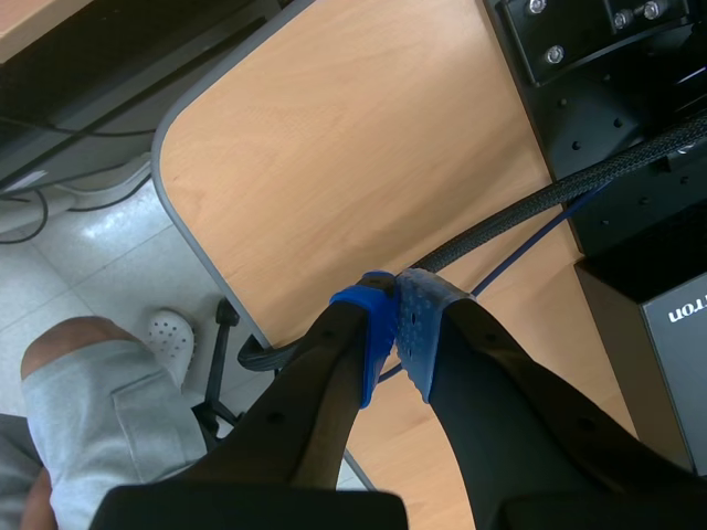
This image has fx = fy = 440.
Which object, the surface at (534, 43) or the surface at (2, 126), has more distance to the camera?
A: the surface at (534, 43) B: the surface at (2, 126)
B
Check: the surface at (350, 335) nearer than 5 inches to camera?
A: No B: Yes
B
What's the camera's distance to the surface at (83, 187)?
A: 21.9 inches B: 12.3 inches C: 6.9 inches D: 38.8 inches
D
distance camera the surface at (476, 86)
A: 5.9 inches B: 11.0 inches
B
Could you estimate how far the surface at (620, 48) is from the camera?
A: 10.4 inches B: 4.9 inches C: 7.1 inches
A
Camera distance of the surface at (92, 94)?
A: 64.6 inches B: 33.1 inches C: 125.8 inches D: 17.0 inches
D
